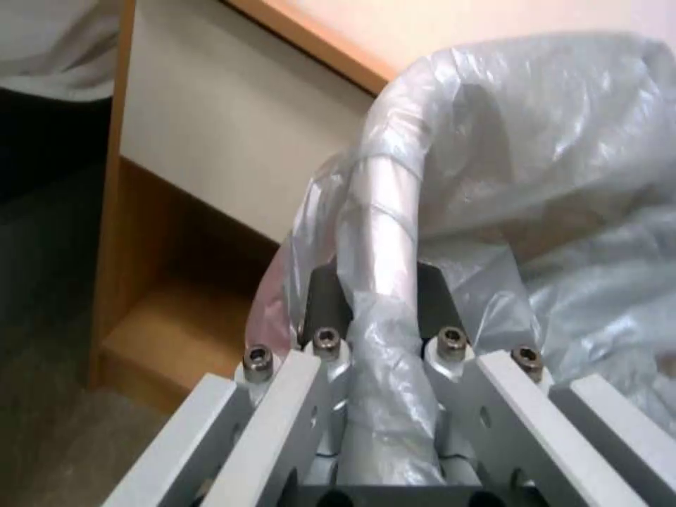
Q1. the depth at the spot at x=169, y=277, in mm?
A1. 582 mm.

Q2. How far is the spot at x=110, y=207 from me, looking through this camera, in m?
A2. 0.380 m.

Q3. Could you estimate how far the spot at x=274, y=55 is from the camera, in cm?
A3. 30.7 cm.

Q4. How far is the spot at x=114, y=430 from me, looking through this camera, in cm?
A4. 45.4 cm.

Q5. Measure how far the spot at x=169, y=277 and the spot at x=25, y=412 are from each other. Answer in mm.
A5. 222 mm.

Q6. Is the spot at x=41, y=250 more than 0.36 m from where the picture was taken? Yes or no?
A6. Yes.

